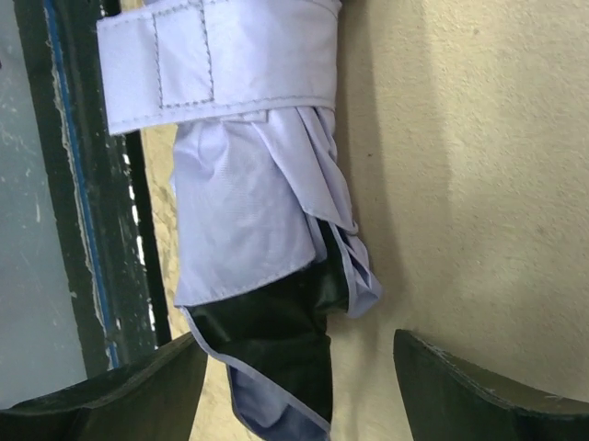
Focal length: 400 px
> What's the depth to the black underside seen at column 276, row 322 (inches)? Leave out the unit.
4.3
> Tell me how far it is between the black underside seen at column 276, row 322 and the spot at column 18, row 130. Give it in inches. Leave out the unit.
12.8
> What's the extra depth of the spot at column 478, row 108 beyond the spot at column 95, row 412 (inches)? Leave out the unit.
1.9
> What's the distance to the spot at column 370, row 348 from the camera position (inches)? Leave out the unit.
6.4
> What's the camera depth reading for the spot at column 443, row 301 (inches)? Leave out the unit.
5.4
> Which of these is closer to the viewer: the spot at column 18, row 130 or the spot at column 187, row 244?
spot at column 187, row 244
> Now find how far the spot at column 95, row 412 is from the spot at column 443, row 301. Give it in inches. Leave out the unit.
4.4
